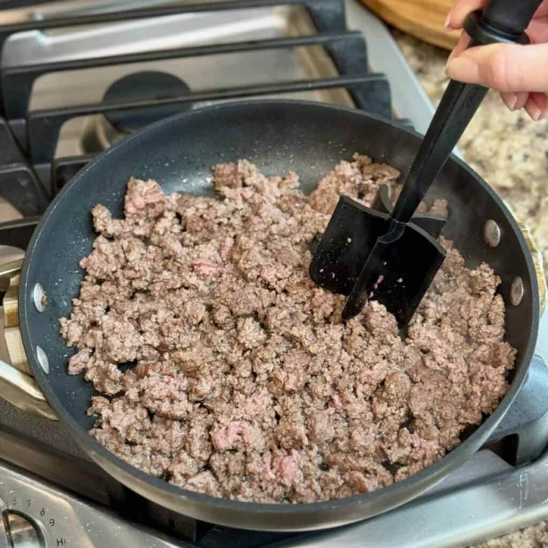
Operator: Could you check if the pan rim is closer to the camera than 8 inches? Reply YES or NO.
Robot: NO
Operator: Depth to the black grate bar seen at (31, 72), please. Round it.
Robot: 26 inches
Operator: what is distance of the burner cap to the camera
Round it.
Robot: 27 inches
